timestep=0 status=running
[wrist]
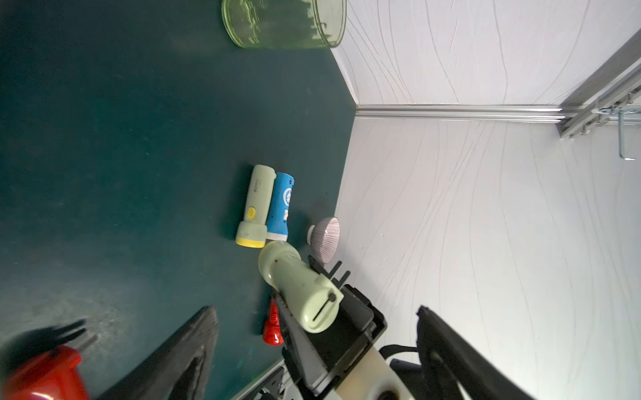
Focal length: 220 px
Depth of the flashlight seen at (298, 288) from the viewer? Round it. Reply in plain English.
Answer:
Roughly 8 in from the viewpoint.
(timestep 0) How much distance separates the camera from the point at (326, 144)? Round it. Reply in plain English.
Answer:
Around 24 in.
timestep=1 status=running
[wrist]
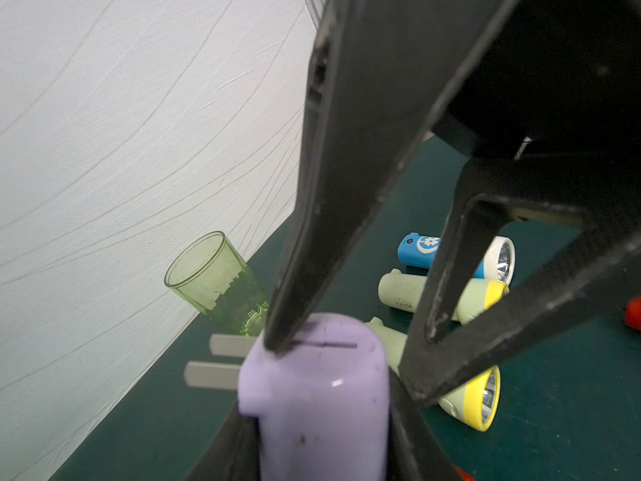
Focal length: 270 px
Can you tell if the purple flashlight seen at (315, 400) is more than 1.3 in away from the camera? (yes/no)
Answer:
yes
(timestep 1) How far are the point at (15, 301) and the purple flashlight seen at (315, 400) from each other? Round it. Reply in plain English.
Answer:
Just about 19 in.
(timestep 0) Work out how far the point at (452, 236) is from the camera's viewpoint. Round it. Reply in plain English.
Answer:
The camera is 25 in from the point at (452, 236).
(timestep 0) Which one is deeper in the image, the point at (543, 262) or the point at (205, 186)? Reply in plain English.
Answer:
Probably the point at (543, 262).
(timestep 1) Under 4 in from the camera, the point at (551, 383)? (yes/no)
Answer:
no
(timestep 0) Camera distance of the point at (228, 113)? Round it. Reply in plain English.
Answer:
Around 12 in.
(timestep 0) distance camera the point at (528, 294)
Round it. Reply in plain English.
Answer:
About 22 in.
